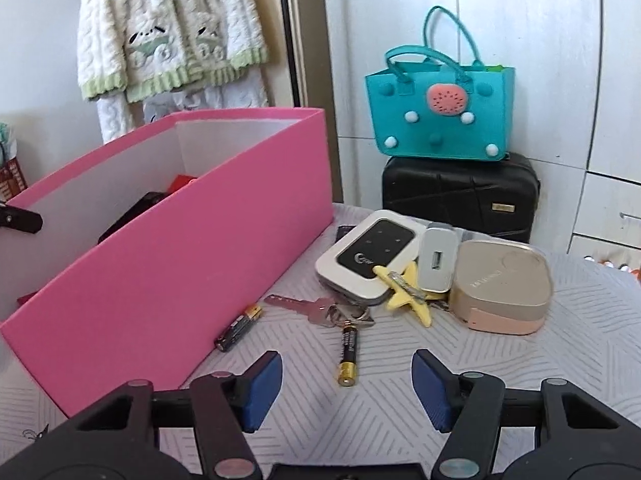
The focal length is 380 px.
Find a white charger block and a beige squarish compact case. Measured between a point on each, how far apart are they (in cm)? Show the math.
White charger block: pixel (439, 244), depth ≈ 25.1 cm
Beige squarish compact case: pixel (501, 285), depth ≈ 24.1 cm
Offset in the image plane ≈ 5.0 cm
Depth offset = 25.1 − 24.1 = 1.0 cm
Straight-line distance = √(offset in the image plane² + depth offset²) = √(5.0² + 1.0²) = 5.1 cm
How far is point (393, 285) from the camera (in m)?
0.263
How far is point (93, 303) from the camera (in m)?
0.149
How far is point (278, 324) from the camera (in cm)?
26.3
